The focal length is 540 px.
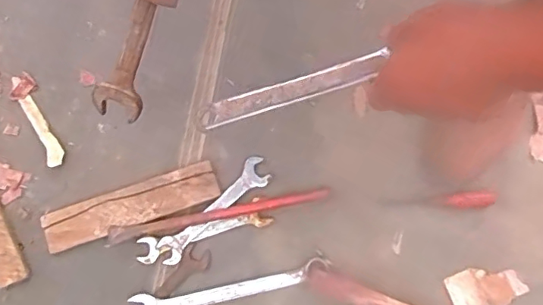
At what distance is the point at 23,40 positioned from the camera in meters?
0.675

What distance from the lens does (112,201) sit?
0.654 m

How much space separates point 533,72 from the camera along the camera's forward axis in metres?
0.352

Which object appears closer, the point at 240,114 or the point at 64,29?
the point at 240,114

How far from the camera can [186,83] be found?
0.697 m

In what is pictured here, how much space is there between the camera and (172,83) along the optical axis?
0.692 meters

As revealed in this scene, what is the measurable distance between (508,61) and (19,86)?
56.2 centimetres

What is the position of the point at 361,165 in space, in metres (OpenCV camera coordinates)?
(0.115, 0.015, 0.727)

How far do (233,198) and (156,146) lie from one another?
11.8 centimetres

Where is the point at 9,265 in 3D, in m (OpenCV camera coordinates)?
(-0.313, 0.135, 0.619)

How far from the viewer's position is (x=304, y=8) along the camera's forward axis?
0.768m

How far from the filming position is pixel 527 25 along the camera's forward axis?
344mm

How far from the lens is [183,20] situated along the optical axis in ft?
2.291

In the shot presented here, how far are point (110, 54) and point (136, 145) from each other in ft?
0.434

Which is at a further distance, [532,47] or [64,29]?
[64,29]

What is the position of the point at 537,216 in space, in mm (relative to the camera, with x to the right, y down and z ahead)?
(335, 80, 743)

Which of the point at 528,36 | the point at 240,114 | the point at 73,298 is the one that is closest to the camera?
the point at 528,36

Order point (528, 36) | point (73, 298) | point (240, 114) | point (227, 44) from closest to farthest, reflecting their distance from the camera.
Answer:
point (528, 36), point (240, 114), point (73, 298), point (227, 44)

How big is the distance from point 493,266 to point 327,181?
0.226m

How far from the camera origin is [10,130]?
65.4 centimetres

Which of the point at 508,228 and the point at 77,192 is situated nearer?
the point at 77,192

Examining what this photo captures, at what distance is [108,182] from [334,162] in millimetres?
293

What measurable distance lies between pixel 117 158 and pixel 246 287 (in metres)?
0.225
